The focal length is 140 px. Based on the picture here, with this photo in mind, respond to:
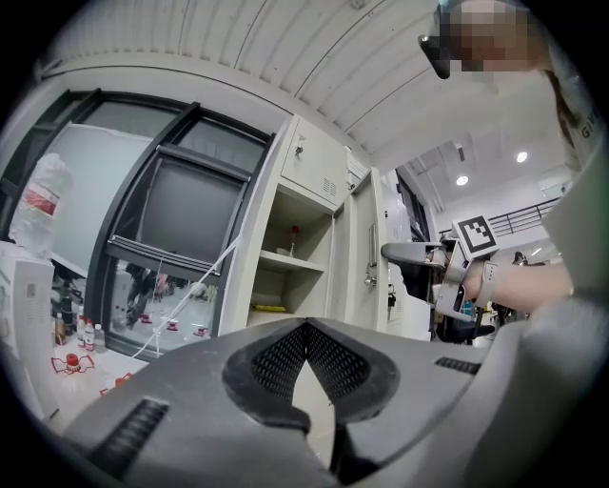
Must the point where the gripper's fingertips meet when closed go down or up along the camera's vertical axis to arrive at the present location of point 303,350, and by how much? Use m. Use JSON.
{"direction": "down", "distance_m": 0.029}

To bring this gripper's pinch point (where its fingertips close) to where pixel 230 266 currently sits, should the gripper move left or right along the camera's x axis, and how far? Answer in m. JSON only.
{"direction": "left", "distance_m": 0.513}

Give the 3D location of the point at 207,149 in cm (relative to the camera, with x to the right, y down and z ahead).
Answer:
(-96.3, -94.0, 111.8)

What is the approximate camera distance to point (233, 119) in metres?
1.180

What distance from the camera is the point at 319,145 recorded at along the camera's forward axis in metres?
0.601

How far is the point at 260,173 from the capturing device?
1.164 m

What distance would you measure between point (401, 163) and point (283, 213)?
1.829 meters

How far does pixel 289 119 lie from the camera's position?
1.171 metres

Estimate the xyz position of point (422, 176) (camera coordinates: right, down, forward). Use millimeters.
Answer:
(4008, -2289, 3857)

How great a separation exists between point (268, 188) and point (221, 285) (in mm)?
772

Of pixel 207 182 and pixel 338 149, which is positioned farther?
pixel 207 182

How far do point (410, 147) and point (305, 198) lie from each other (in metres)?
1.722

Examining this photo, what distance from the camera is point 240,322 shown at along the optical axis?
299mm

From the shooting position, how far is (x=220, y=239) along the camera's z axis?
100.1cm

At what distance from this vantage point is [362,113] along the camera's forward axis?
1.244 metres

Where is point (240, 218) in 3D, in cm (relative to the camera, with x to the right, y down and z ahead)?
(-48.2, -18.6, 101.4)

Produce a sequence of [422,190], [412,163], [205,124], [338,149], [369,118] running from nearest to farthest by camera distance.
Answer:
[338,149] < [205,124] < [369,118] < [412,163] < [422,190]

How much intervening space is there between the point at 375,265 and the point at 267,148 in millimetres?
1570

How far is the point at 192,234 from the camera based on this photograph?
902mm

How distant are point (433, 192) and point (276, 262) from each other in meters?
6.591

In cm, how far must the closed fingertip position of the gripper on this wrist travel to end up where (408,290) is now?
24.0

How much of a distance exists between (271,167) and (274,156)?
10.3cm

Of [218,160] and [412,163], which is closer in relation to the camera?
[218,160]

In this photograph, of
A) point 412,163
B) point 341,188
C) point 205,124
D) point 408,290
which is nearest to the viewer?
point 408,290

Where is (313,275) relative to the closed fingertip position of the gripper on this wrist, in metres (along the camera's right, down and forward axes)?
(0.028, 0.080, 0.473)

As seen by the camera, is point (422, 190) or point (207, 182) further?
point (422, 190)

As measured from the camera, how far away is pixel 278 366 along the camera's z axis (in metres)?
0.069
